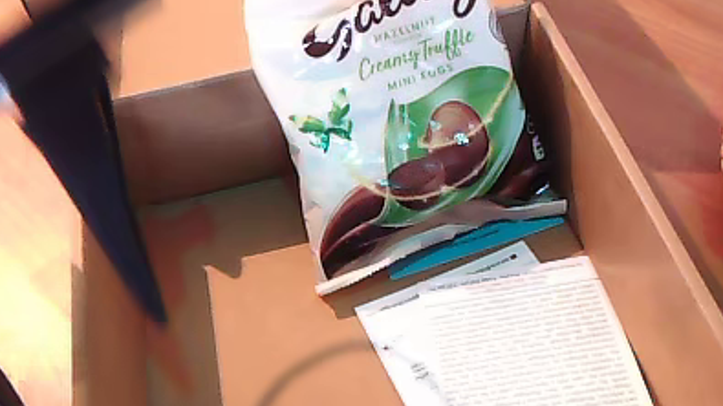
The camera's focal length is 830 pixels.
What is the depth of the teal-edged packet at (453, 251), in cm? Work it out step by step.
True size ≈ 7.5 cm
Edges: (390, 275), (549, 216)
Size in pixels = sqrt((549 - 390)^2 + (275 - 216)^2) = 170 px
Depth = focal length * true size / size in pixels = 830 * 7.5 / 170 = 36.6 cm
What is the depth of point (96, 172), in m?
0.234
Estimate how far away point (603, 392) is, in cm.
31.1
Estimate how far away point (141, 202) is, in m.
0.390
